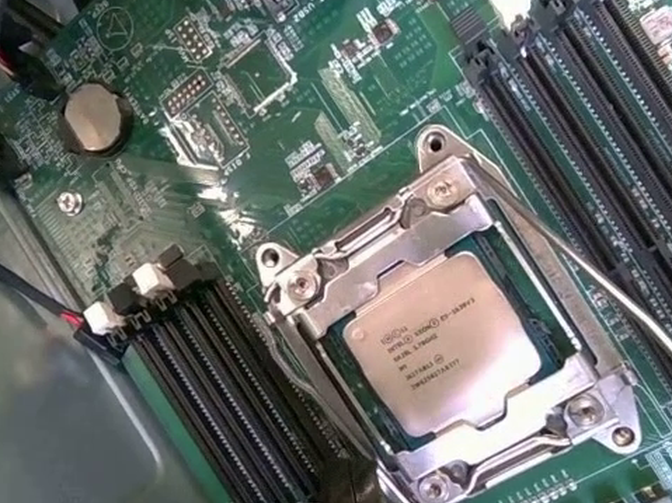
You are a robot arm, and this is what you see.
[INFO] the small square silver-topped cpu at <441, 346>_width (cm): 4.3
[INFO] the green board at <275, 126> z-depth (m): 0.161
